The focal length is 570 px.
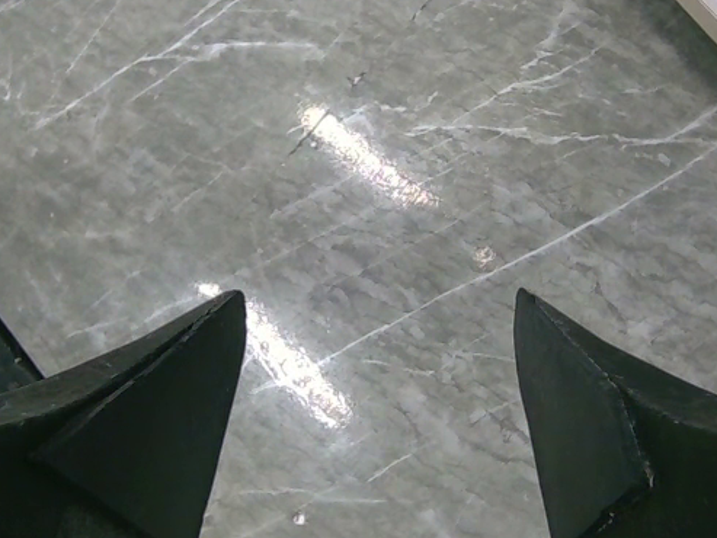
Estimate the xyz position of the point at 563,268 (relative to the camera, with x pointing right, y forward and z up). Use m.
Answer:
(0.125, 0.343, 0.000)

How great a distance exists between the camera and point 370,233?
382 mm

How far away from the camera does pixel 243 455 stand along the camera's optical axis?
14.89 inches

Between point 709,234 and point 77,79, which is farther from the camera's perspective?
point 77,79

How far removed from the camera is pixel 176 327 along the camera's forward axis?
0.119 m

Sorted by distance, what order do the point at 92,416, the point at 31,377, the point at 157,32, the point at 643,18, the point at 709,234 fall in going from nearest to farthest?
the point at 92,416 → the point at 709,234 → the point at 643,18 → the point at 31,377 → the point at 157,32

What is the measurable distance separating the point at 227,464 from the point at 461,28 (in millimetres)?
334

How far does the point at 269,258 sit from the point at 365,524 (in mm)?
179

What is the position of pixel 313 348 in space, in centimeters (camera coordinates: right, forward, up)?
(-2.9, 37.8, -5.1)

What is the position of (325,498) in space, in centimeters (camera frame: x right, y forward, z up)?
(-2.0, 35.9, -13.9)

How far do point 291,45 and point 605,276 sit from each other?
279mm

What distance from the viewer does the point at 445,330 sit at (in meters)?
0.356

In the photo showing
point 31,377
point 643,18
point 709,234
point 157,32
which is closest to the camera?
point 709,234

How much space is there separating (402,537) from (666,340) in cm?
19.2

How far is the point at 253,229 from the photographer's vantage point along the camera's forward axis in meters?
0.406

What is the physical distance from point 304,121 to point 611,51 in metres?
0.215

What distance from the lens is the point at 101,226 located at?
44.2 centimetres

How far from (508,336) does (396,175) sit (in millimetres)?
129

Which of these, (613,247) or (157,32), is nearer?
(613,247)

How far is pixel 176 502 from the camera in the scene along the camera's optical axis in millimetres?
109

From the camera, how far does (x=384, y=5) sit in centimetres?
41.1

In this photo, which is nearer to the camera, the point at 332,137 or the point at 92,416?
the point at 92,416

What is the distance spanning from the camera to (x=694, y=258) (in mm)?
323
